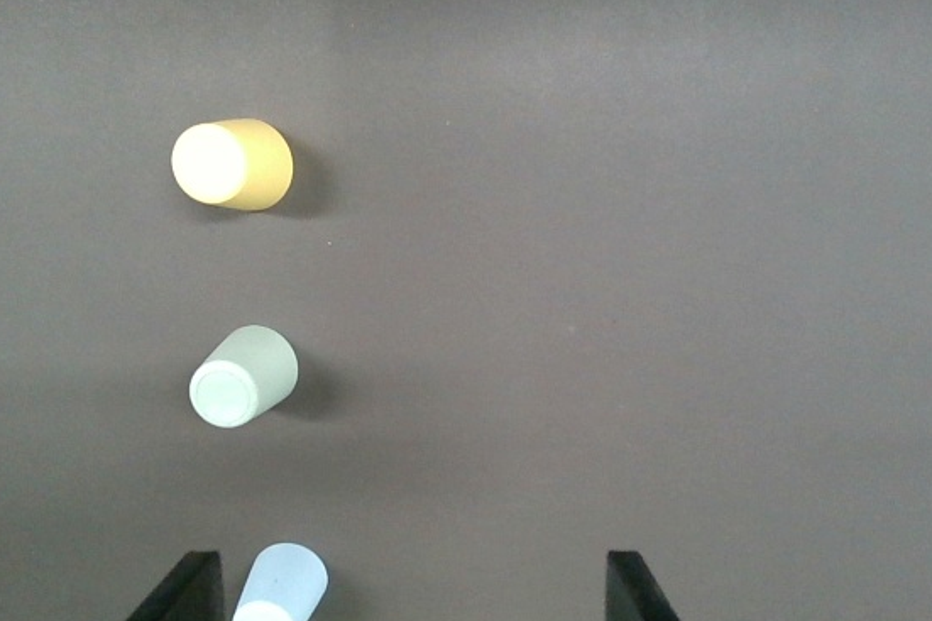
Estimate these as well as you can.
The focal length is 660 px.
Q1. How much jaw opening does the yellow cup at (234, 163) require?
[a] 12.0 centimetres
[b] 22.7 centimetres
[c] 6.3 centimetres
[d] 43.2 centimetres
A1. [c] 6.3 centimetres

